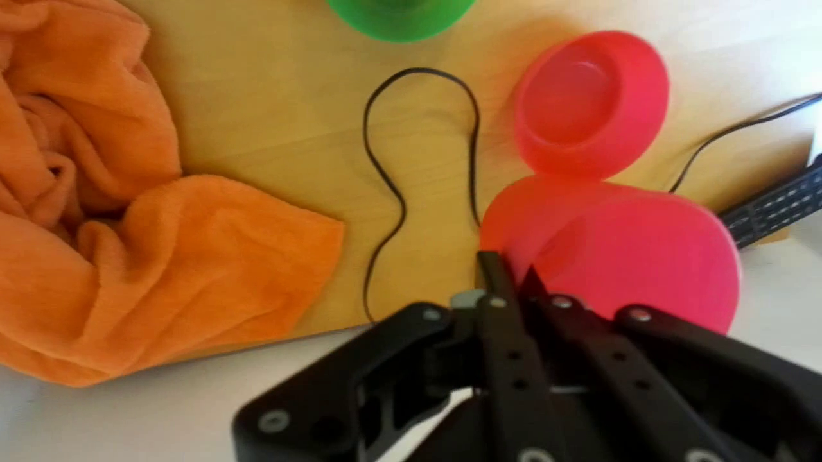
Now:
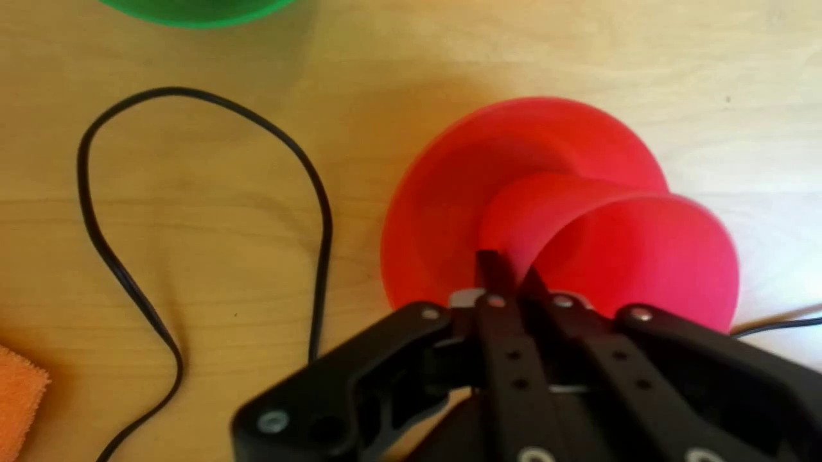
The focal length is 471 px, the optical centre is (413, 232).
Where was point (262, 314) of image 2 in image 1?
[443, 174]
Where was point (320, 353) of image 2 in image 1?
[476, 189]
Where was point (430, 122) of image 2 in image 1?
[528, 47]
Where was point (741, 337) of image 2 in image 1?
[728, 137]
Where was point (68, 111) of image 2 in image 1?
[332, 84]
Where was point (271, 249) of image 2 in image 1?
[445, 137]
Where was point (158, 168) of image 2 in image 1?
[381, 105]
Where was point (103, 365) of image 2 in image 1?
[364, 214]
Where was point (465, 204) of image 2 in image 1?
[552, 91]
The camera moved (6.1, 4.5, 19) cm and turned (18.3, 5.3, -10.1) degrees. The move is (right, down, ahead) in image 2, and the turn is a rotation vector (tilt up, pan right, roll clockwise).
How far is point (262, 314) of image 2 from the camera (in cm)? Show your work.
Same point in image 1: (443, 174)
Lens distortion: small
Without the rotation = (443, 174) rotated by (-18.3, -5.3, 10.1) degrees = (396, 328)
Shift in x = 396 - 262 = 134 px
Pixels from centre = 396 - 413 = -17 px
Depth = (focal length * move right - pixels from centre * move ahead) / shift = (471 * 6.1 - (-17) * 19) / 134 = (2873.1 - (-323)) / 134 = 3196.1 / 134 = 23.9 cm
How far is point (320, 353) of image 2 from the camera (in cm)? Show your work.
Same point in image 1: (476, 189)
Lens distortion: small
Without the rotation = (476, 189) rotated by (-18.3, -5.3, 10.1) degrees = (426, 349)
Shift in x = 426 - 320 = 106 px
Pixels from centre = 426 - 413 = 13 px
Depth = (focal length * move right - pixels from centre * move ahead) / shift = (471 * 6.1 - 13 * 19) / 106 = (2873.1 - 247) / 106 = 2626.1 / 106 = 24.8 cm
